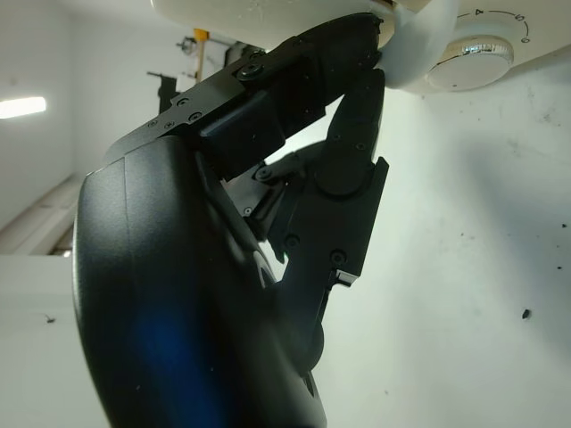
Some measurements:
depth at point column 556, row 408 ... 0.08 m
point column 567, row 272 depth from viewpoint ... 0.08 m
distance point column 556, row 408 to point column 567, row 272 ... 0.05 m
